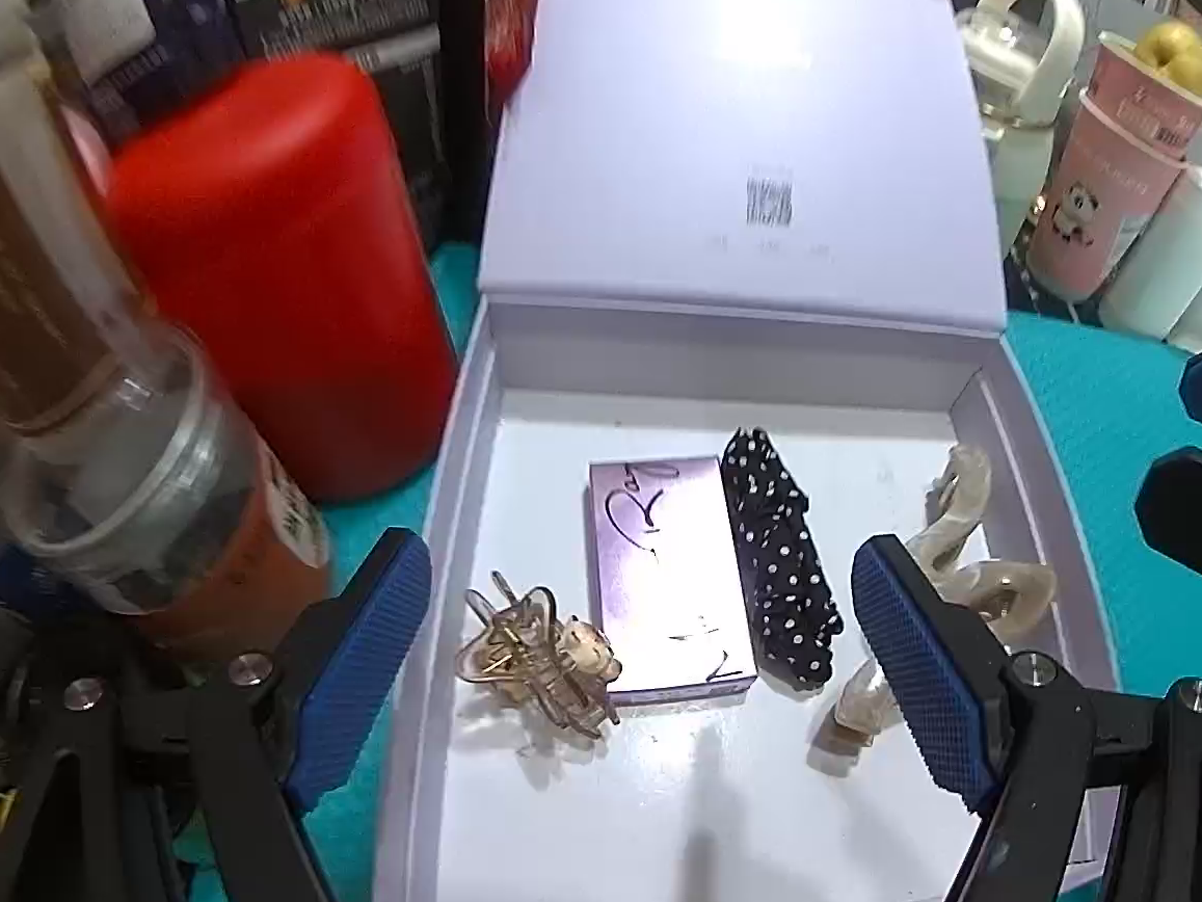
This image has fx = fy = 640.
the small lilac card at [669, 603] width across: 5.1 cm
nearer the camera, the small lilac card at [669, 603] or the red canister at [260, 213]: The red canister
